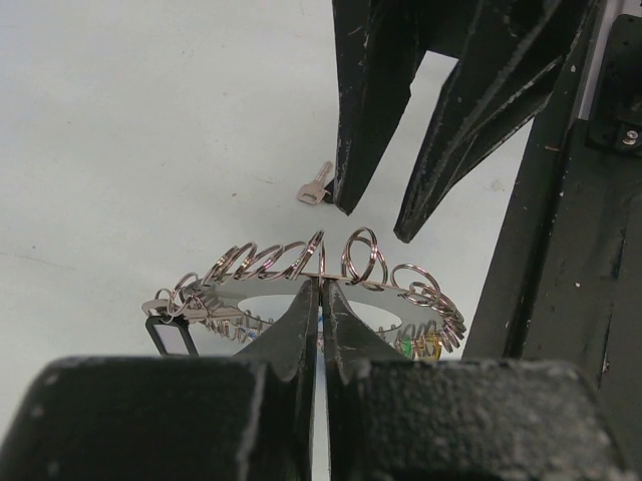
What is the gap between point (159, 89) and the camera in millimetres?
452

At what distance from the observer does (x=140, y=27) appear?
49.7 cm

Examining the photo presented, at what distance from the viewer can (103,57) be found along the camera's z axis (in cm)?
47.6

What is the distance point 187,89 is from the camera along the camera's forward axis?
45.0 centimetres

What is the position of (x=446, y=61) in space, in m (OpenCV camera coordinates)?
(0.142, -0.211, 0.452)

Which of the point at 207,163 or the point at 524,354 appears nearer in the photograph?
the point at 524,354

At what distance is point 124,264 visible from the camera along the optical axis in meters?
0.360

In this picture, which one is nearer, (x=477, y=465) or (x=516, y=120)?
(x=477, y=465)

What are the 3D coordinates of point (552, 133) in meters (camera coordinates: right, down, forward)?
(0.241, -0.116, 0.411)

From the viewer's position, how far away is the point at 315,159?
40.1 cm

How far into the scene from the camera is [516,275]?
34.4 centimetres

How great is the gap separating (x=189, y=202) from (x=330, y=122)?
170 millimetres

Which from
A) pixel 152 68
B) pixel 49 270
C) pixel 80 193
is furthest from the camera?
pixel 152 68

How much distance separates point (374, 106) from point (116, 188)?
34.4 centimetres

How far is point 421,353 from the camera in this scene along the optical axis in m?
0.214

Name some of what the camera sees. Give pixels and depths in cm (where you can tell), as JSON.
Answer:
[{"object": "small silver key", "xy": [314, 189], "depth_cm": 38.3}, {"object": "keyring", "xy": [291, 263]}]

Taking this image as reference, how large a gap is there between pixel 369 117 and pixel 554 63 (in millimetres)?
65

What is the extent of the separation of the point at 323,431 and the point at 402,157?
26.4 cm
